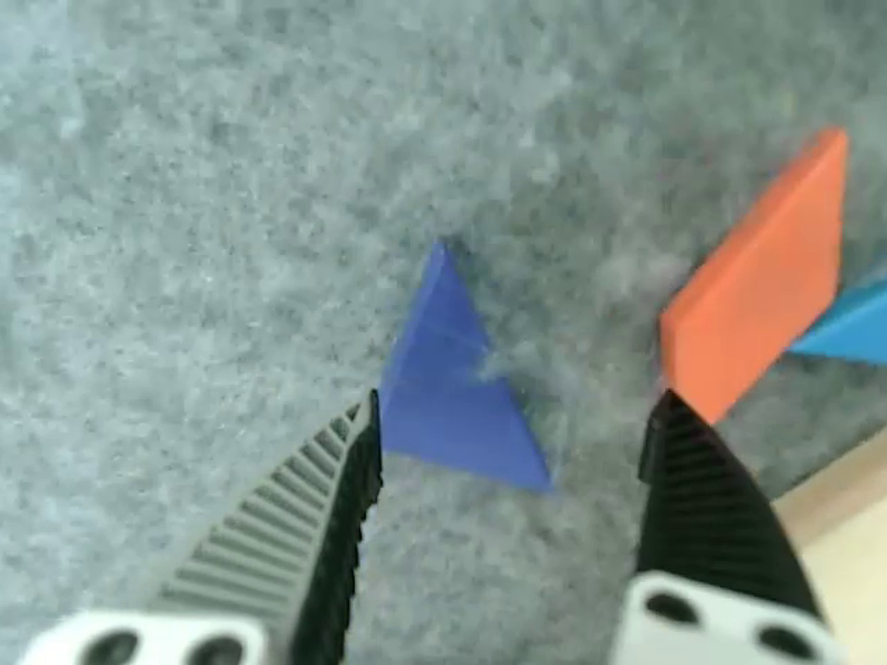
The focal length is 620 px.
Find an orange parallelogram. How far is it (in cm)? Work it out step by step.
Position in the image: (761, 276)
Edge pixels: (728, 234), (821, 315)
Apparent span = sqrt((821 - 728)**2 + (315 - 234)**2) = 123 px
Actual span ~ 2.7 cm
Distance = focal length * actual span / apparent span = 620 * 2.7 / 123 = 13.6 cm
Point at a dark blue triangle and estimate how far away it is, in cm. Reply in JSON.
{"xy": [451, 389], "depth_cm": 14.5}
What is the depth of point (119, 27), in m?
0.113
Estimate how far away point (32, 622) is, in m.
0.172
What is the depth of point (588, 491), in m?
0.160
